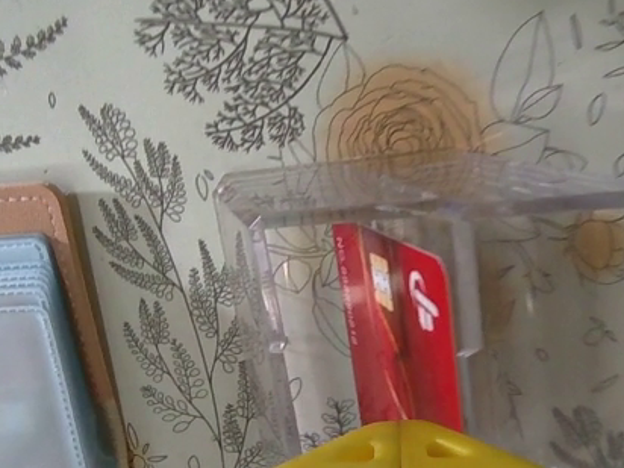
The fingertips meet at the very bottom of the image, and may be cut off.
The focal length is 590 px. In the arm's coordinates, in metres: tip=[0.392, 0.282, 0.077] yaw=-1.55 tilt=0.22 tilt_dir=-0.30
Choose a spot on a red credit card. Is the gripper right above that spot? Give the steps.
Red credit card: at (393, 282)
Where the gripper would land: (390, 388)
Gap right in the picture ≈ 0.001 m
Gap up in the picture ≈ 0.020 m
Picture right, in the arm's axes = (cos(yaw), sin(yaw)) = (cos(-1.55), sin(-1.55)) = (0.021, -1.000)
Picture up, in the arm's axes = (-sin(yaw), cos(yaw)) = (1.000, 0.021)
Move = gap right × picture right + gap up × picture up = 0.001 × (0.021, -1.000) + 0.020 × (1.000, 0.021) = (0.020, -0.001) m
Target = tip + move = (0.392, 0.282) + (0.020, -0.001) = (0.412, 0.281) m
Length of the move = √(0.020² + (-0.001)²) = 0.02002 m
Lined up (within 0.02 m)? 0.02002 ≥ 0.02, so no
